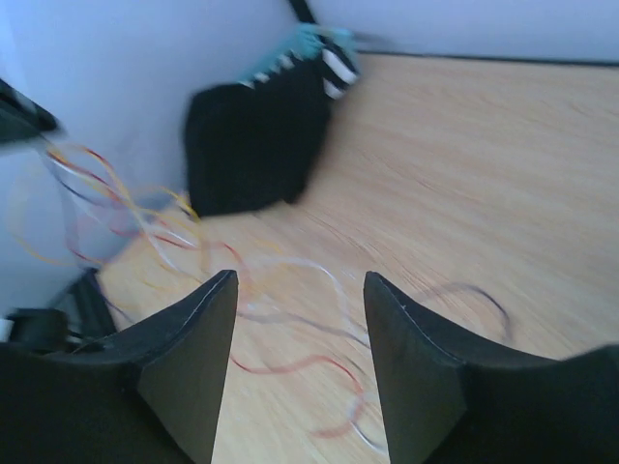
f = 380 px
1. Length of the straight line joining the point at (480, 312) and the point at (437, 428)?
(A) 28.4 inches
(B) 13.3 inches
(B) 13.3 inches
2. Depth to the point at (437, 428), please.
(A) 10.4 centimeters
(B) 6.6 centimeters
(B) 6.6 centimeters
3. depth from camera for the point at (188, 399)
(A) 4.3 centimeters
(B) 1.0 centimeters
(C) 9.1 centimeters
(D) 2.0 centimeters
(C) 9.1 centimeters
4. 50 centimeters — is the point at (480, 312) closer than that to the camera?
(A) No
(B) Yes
(B) Yes
